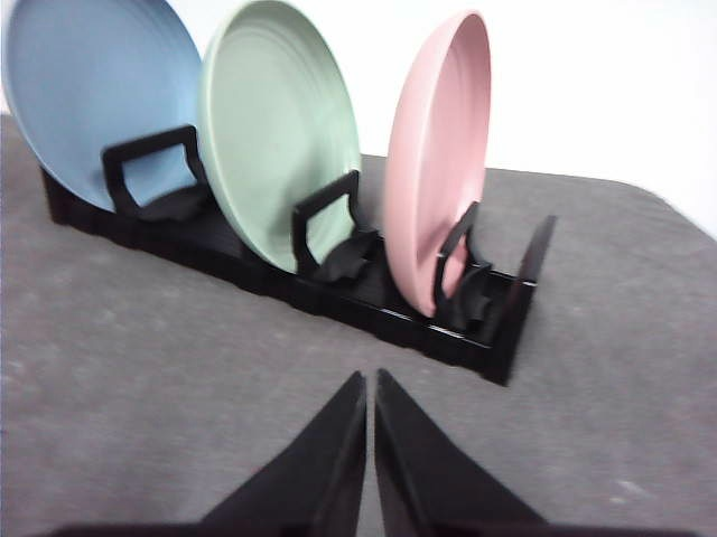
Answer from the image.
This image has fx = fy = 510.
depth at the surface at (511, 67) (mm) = 663
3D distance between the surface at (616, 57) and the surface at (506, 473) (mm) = 592
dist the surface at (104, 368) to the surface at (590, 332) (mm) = 342
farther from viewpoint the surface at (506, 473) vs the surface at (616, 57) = surface at (616, 57)
